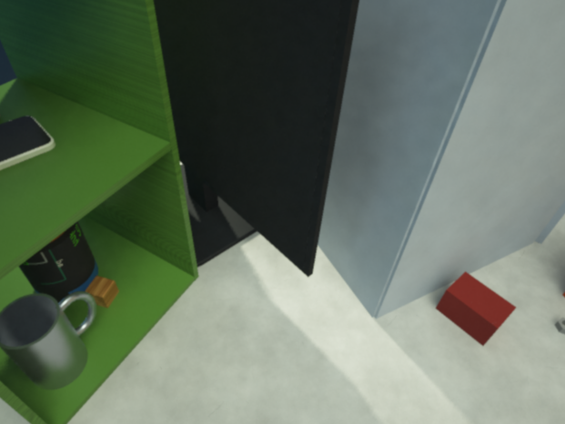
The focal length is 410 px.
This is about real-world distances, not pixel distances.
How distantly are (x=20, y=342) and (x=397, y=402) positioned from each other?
44.6 centimetres

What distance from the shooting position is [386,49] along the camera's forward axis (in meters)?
0.38

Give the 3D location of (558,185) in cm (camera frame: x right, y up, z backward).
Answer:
(36.7, 3.6, -55.8)

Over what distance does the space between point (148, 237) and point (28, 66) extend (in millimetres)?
264

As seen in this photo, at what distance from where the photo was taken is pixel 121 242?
0.63m

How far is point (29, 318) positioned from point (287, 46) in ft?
1.35

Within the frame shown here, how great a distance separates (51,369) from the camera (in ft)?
1.45

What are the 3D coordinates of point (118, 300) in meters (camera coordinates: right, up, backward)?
(-0.228, -0.123, -0.558)

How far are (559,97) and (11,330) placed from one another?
0.62 meters

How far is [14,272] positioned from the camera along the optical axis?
58.0 cm

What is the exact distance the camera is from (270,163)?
1.452ft

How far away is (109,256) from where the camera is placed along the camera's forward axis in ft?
2.00

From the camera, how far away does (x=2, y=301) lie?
547mm

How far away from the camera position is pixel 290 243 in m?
0.49
